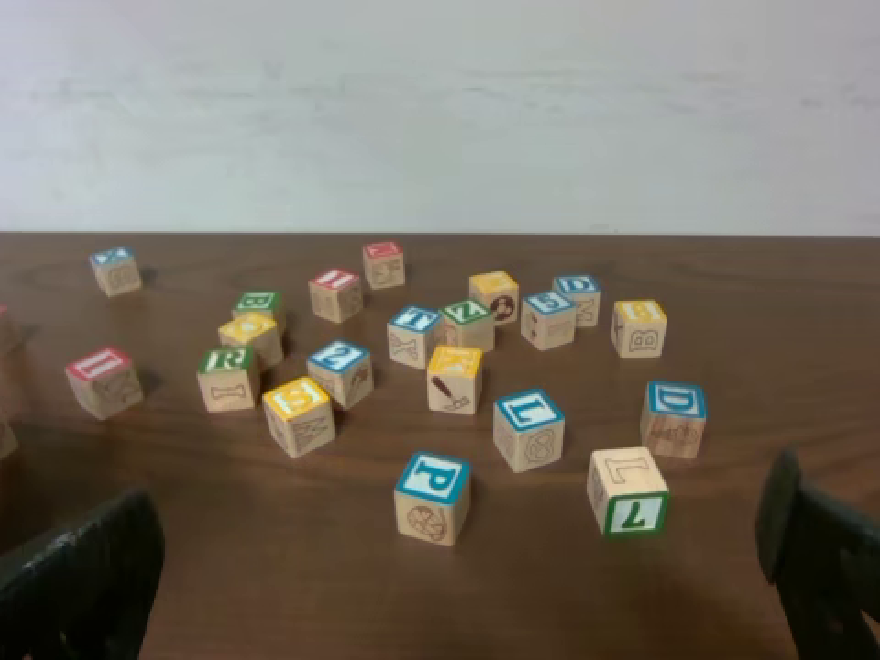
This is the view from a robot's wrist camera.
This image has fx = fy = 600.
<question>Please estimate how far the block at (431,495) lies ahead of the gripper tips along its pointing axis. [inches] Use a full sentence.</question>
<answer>Along the gripper's pointing direction, the block at (431,495) lies ahead of the fingertips by 5.9 in.</answer>
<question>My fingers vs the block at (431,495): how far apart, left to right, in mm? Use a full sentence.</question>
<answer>To line the gripper up with the block at (431,495), it needs to move 13 mm to the left.</answer>
